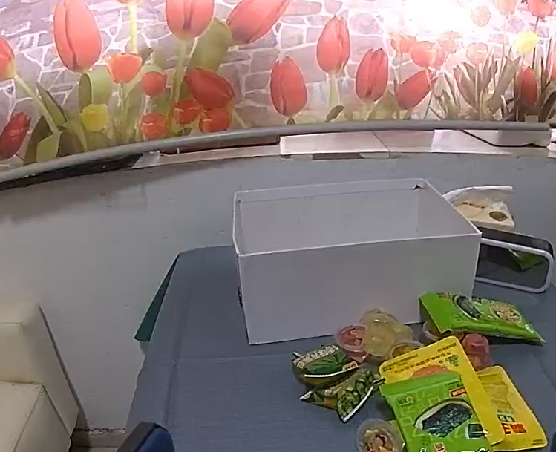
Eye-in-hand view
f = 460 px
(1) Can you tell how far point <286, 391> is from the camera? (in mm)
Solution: 457
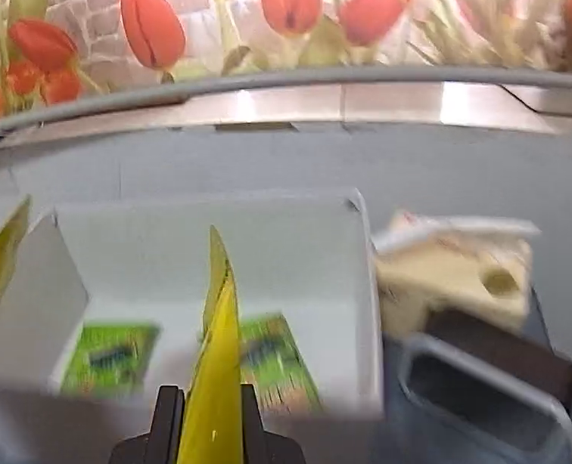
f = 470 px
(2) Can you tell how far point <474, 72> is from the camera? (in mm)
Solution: 446
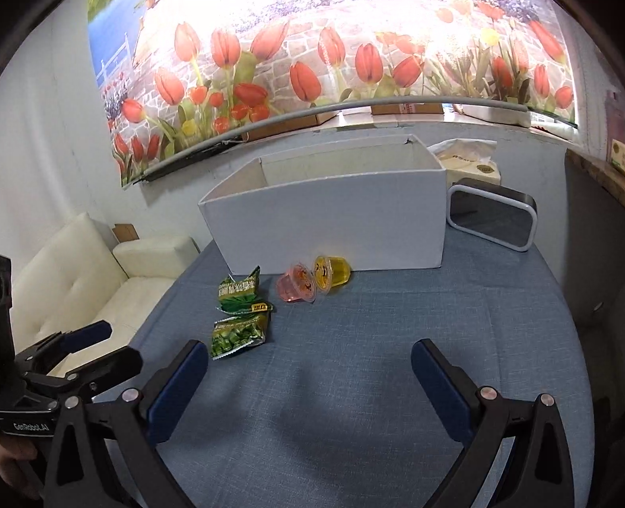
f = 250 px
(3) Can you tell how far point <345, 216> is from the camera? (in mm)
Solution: 251
